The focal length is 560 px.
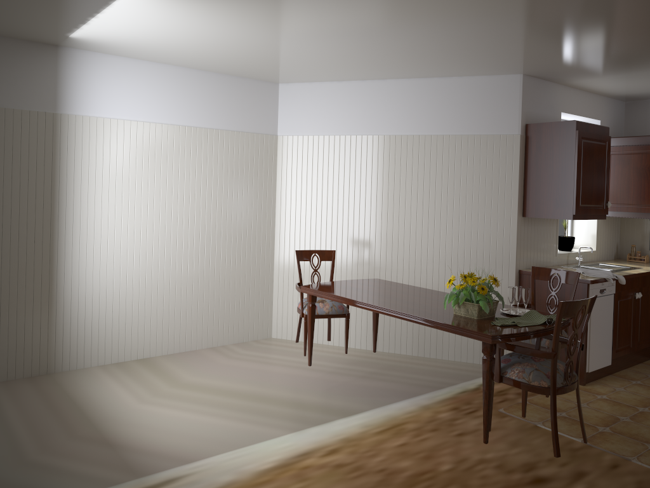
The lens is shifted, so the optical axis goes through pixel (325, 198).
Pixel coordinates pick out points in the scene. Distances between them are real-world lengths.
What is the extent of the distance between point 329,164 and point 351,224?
0.59m

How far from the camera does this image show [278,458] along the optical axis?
9.80 feet

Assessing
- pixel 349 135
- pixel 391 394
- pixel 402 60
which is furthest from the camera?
pixel 349 135

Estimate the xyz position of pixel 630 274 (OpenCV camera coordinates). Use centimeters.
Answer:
(251, 62, 463)

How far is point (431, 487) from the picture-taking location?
2.74m

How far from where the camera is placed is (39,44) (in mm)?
4106

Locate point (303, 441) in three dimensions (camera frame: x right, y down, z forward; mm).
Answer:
(-121, 1380, 3201)

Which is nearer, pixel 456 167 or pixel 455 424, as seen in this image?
pixel 455 424

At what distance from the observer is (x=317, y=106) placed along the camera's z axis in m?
5.28

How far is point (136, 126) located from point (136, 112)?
12 cm

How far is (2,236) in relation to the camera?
13.1 feet

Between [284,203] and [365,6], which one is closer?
[365,6]

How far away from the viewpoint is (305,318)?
414 cm

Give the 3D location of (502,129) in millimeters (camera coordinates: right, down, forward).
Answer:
(1492, -581, 4720)

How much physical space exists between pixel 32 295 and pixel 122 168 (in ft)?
3.77

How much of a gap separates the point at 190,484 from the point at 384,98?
3.49 m

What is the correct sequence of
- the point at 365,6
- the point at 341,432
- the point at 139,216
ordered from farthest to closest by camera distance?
the point at 139,216, the point at 341,432, the point at 365,6

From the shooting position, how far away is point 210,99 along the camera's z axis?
496cm

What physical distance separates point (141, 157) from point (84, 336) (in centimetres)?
147

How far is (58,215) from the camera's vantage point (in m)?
4.21

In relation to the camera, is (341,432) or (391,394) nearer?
(341,432)

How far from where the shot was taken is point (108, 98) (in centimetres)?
442

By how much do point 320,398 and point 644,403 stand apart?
2271mm
